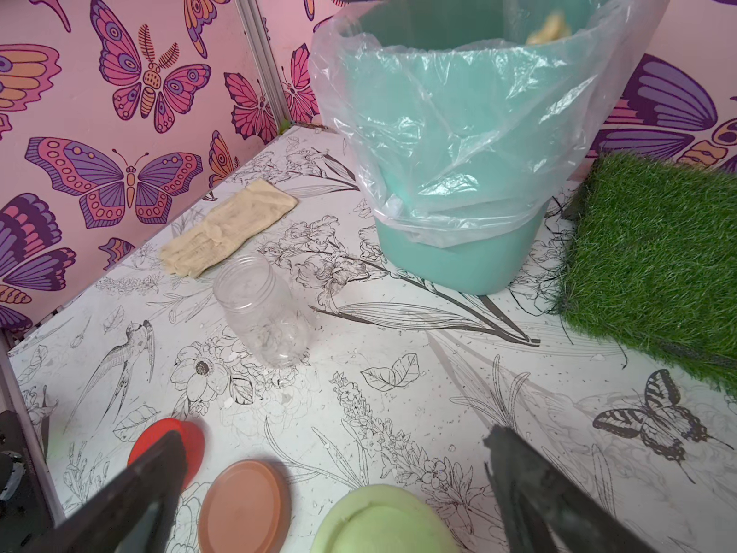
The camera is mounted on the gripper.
On which side, left or right, of the fingers is the jar?
Answer:
Left.
Could you tell me the side and height adjustment to line the gripper up with the smooth brown lid? A rough figure will do. Write numbers in words.
Answer:
Eighty-three millimetres to the left, then two hundred nineteen millimetres down.
From the fingertips, how far forward (along the gripper axis) is the jar? A rough figure will do. Write numbers in words.
Answer:
One hundred ninety-seven millimetres.
Given the gripper's current pointing direction, how far ahead of the fingertips is the smooth brown lid? A rough figure will do. Write numbers in words.
Answer:
One hundred two millimetres.
